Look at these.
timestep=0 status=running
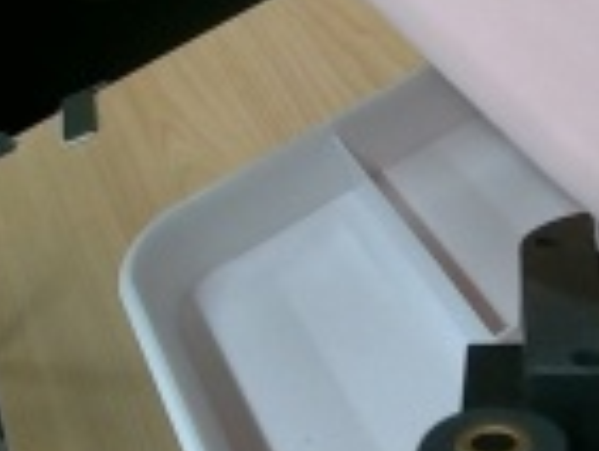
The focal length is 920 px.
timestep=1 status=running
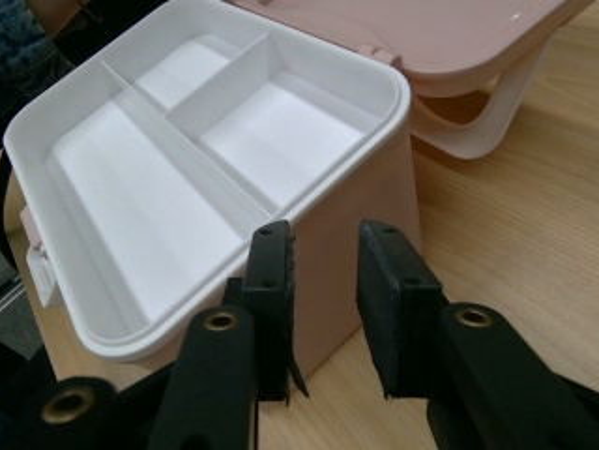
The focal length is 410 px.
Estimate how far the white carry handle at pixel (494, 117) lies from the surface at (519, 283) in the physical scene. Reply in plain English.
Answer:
0.096 m
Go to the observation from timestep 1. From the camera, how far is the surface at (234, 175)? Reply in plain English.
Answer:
The depth is 0.198 m.
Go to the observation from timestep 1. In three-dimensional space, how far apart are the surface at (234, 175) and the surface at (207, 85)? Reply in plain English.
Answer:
They're about 0.054 m apart.
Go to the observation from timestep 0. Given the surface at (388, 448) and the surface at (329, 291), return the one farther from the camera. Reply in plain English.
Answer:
The surface at (329, 291) is further away.
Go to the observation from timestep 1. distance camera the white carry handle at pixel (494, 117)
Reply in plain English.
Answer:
Looks like 0.234 m.
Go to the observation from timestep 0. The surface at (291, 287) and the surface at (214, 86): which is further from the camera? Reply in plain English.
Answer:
That would be the surface at (214, 86).
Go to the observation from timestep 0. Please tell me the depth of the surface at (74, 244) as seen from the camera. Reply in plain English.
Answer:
Depth: 0.526 m.
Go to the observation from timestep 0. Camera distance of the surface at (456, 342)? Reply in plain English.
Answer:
About 0.257 m.
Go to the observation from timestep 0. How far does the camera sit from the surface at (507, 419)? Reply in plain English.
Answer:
It's roughly 0.072 m from the lens.
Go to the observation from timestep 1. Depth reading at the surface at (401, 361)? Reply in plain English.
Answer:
Approximately 0.077 m.
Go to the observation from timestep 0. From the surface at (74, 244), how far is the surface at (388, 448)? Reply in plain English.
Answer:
Roughly 0.315 m in a straight line.
